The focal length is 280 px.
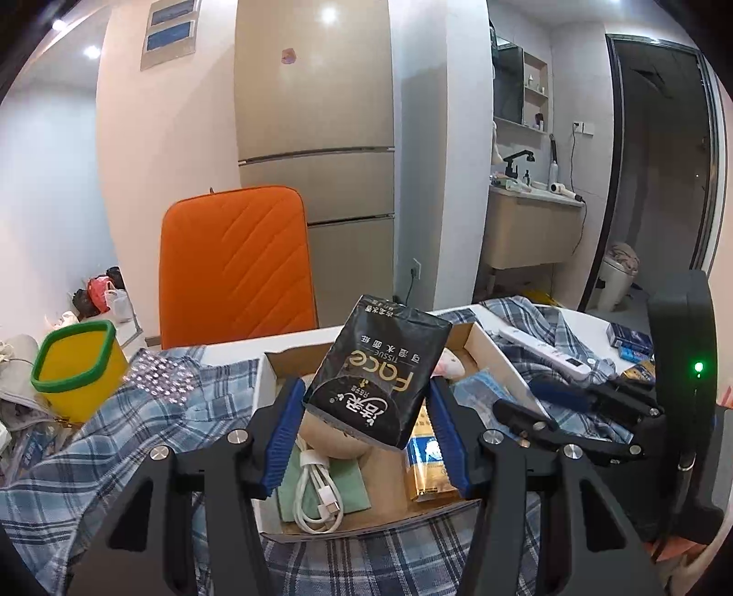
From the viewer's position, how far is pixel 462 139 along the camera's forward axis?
0.950 meters

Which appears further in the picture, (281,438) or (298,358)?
(298,358)

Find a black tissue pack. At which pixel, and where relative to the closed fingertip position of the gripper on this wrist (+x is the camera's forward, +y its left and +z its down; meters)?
(378, 376), offset (-0.012, -0.005, -0.006)

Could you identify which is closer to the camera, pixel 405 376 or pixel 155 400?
pixel 405 376

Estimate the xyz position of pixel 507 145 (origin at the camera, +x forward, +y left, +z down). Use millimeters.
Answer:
(1419, -907, -1056)

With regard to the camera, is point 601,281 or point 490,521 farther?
point 601,281

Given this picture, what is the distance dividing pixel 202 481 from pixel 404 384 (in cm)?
8.7

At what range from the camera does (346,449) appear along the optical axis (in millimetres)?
199

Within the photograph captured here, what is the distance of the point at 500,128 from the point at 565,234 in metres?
0.771

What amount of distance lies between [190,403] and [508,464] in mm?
304

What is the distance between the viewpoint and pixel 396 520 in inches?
5.52

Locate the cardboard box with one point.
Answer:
(266,367)

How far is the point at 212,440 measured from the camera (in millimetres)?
213

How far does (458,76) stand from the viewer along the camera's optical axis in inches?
31.36

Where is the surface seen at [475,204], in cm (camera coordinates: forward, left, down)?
(112.0, -47.9, -46.2)

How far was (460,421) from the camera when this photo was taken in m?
0.088

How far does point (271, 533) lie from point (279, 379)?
174 millimetres

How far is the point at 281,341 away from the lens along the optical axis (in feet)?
1.187

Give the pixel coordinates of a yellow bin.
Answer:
(76, 367)

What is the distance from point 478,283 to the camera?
1905 mm
